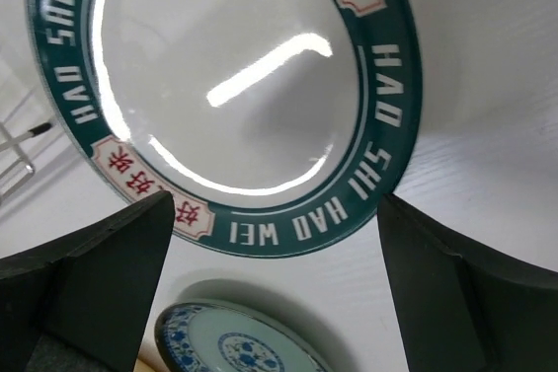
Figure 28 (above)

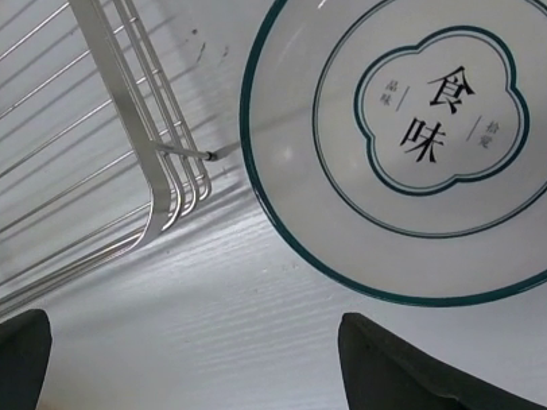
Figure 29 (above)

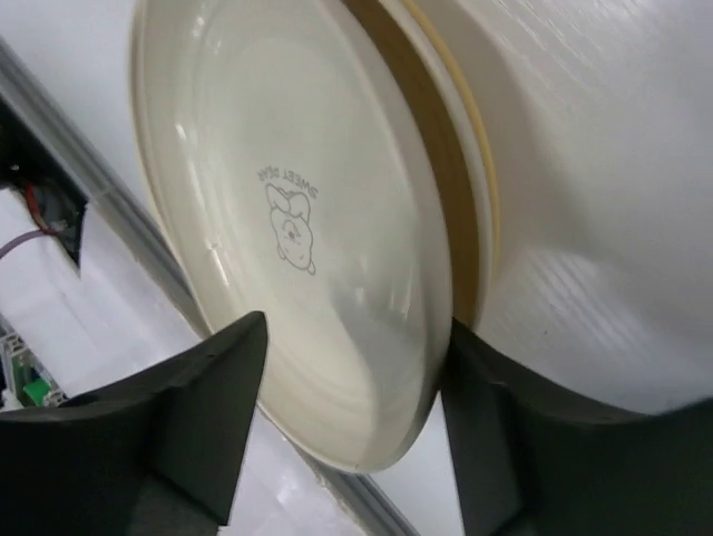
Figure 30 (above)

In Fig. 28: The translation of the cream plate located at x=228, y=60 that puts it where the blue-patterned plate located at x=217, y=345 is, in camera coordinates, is 28 millimetres left, 189 millimetres down and 124 millimetres forward.
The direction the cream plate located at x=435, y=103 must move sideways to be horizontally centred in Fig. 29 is left.
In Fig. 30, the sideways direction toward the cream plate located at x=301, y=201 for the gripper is left.
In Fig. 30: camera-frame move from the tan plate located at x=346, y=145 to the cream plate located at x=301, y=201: 20 millimetres left, 15 millimetres down and 31 millimetres forward
